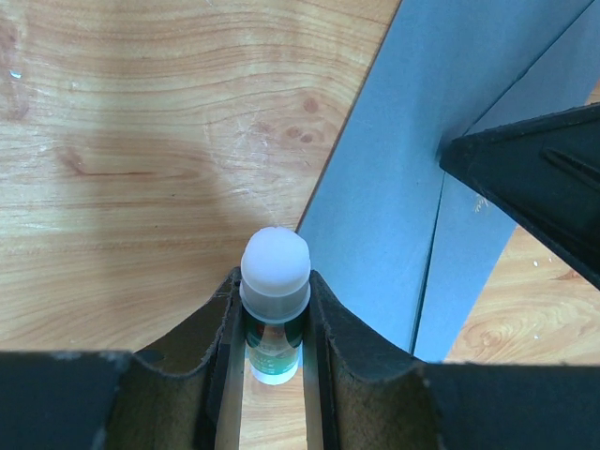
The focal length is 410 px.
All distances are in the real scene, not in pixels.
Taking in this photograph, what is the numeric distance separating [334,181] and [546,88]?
0.107 meters

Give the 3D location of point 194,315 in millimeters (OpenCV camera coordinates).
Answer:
(-26, 22, 97)

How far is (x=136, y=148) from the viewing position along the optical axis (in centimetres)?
12.2

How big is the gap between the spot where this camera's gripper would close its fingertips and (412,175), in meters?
0.069

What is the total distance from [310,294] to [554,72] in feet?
0.495

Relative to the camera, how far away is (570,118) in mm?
129

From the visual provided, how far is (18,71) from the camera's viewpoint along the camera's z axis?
10.4 centimetres

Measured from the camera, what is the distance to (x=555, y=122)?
0.132 metres

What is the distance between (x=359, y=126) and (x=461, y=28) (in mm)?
54

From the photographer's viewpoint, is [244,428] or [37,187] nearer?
[37,187]

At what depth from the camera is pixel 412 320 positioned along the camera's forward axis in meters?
0.195

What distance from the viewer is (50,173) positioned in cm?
11.5

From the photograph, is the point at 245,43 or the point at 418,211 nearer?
the point at 245,43

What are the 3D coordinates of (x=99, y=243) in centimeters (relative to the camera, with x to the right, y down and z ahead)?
(-6.5, 0.6, 12.7)

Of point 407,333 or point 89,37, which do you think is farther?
point 407,333

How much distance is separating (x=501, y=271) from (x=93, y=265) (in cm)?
19.0

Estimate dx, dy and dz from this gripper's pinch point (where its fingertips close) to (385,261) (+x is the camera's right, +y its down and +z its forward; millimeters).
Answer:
(46, -3, 27)

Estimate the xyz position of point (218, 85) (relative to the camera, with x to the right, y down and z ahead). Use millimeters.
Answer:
(-26, -44, 126)

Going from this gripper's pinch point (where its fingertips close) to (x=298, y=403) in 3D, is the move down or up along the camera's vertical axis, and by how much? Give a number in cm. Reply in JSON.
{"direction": "down", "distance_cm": 6.3}

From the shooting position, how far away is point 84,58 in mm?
109

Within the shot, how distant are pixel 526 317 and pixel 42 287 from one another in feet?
0.790

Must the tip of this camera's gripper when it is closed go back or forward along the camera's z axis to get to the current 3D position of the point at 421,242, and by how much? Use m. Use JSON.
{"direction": "forward", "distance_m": 0.032}

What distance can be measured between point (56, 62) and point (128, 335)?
0.091 m

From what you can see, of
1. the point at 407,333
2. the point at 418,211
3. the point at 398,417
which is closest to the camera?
the point at 398,417

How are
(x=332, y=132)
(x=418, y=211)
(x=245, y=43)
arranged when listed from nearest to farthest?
(x=245, y=43) → (x=332, y=132) → (x=418, y=211)

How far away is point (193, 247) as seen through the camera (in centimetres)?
14.1

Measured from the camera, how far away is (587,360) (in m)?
0.282
